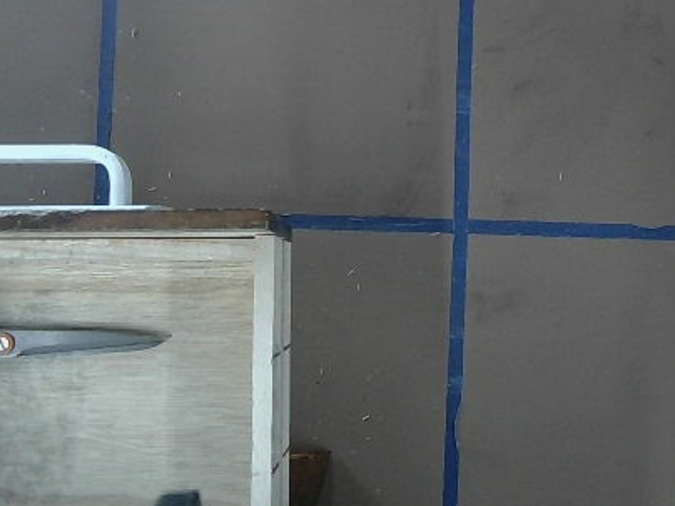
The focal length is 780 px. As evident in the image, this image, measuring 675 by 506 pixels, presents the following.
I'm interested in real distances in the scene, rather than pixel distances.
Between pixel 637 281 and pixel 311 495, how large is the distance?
25.4cm

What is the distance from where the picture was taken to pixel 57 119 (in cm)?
53.6

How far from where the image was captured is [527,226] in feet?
1.684

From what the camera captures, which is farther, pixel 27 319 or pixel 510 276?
pixel 510 276

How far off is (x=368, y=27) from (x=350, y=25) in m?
0.012

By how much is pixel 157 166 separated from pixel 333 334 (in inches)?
6.50

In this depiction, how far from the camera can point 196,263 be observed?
390mm

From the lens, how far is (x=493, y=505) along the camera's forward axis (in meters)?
0.519

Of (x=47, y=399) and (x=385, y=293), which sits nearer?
(x=47, y=399)

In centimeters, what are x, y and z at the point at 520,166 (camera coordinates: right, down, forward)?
(12.2, -5.8, 51.3)

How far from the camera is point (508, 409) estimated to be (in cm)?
51.7

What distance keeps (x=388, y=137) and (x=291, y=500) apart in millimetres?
239

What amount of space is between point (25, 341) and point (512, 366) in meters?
0.298

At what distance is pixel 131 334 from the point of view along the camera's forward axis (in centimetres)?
40.6

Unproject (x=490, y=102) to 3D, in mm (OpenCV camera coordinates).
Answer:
(103, -101, 513)

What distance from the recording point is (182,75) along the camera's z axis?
1.734 feet

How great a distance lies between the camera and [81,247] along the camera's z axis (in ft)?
1.282

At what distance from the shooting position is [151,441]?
40.5cm

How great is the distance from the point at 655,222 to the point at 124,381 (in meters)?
0.347

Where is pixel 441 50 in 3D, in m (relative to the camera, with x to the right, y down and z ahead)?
(0.070, -0.136, 0.515)
